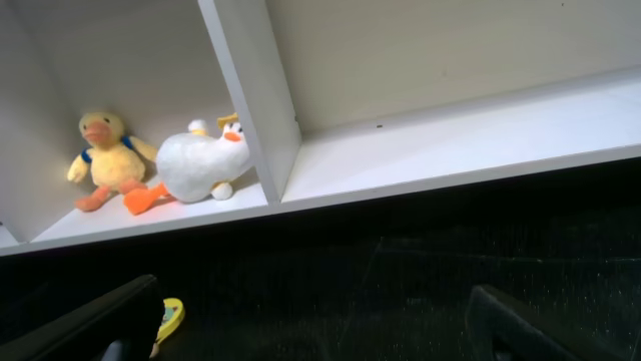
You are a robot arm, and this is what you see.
**Question:** After giving the photo a quarter turn to the left, is the gripper below or above the yellow duck plush at (112, 159)?
(A) above
(B) below
**Answer:** (A) above

**Question:** To look directly at the yellow duck plush at (112, 159), should a person facing the camera head-on turn right or left?
(A) right
(B) left
**Answer:** (A) right

**Question:** Is the pixel column number of the white bird plush at (201, 160) lower than that of the image's centre column?
(A) yes
(B) no
**Answer:** (A) yes

